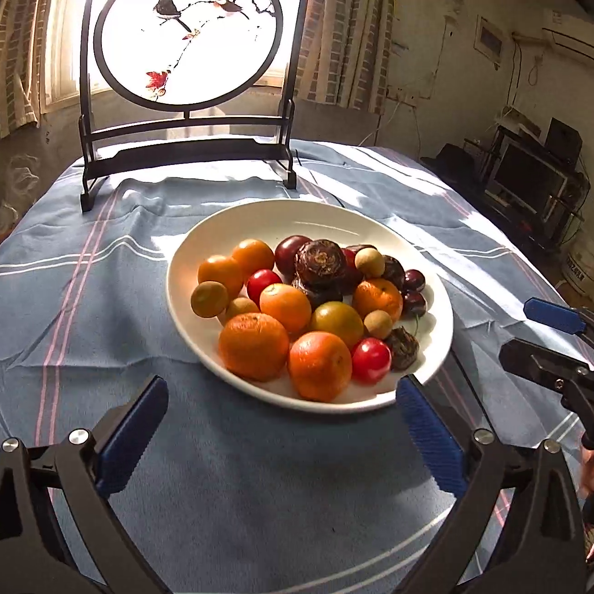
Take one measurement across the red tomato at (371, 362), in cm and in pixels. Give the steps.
True size ≈ 3.2 cm
Opposite edges: (371, 337), (371, 384)
Apparent size = 384 - 337 = 47 px
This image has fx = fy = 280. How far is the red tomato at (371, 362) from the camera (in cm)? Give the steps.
Distance = focal length · true size / apparent size = 280 · 3.2 / 47 = 19.1 cm
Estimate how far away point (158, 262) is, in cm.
27.0
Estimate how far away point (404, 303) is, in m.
0.234
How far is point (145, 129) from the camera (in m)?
0.353
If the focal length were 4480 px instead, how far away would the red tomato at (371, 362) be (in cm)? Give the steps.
Distance = focal length · true size / apparent size = 4480 · 3.2 / 47 = 305.0 cm
